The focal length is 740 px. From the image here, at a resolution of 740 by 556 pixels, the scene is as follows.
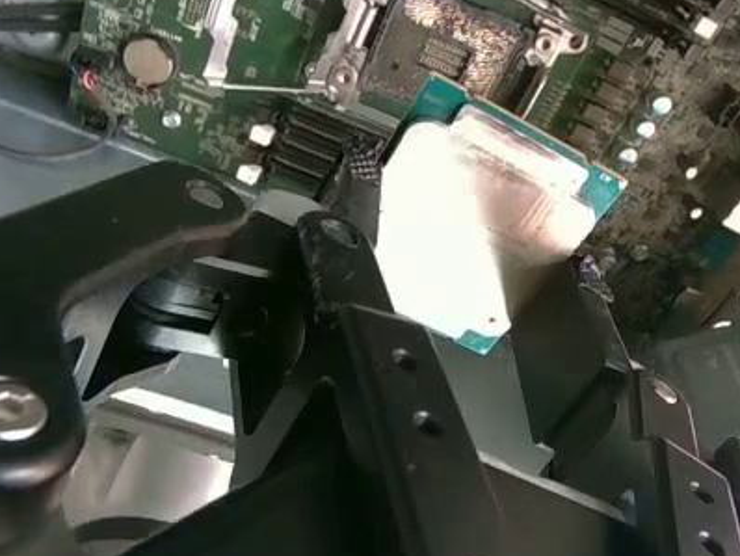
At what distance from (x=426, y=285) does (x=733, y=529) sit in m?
0.080

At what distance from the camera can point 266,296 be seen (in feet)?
0.358

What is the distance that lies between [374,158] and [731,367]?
8.95 inches

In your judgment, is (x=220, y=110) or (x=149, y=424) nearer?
(x=149, y=424)

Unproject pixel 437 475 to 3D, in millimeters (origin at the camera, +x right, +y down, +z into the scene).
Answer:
(7, 19, 72)

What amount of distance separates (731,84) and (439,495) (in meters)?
0.295

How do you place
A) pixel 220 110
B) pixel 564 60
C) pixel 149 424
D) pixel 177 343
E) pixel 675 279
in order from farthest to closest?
pixel 675 279, pixel 220 110, pixel 564 60, pixel 149 424, pixel 177 343

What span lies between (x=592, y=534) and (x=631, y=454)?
0.067 ft

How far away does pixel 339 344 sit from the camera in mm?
88

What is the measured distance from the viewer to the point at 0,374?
0.213 feet

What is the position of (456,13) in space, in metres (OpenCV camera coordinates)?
(0.035, -0.106, 0.294)

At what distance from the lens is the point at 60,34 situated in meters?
0.330

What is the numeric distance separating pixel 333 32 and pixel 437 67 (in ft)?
0.149

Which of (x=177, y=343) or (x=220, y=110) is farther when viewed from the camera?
(x=220, y=110)

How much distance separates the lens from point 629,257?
357mm

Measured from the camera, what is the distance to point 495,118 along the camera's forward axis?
13.5 cm

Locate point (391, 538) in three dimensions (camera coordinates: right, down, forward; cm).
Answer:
(0.2, 2.3, 6.5)

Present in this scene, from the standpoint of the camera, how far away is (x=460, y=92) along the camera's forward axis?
0.133 m

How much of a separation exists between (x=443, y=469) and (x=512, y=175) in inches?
3.07

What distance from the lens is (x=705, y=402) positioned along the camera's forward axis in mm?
292

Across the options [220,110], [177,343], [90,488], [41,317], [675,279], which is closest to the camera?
[41,317]

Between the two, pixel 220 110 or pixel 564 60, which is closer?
pixel 564 60

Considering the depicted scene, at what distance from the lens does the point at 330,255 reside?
10.6 cm
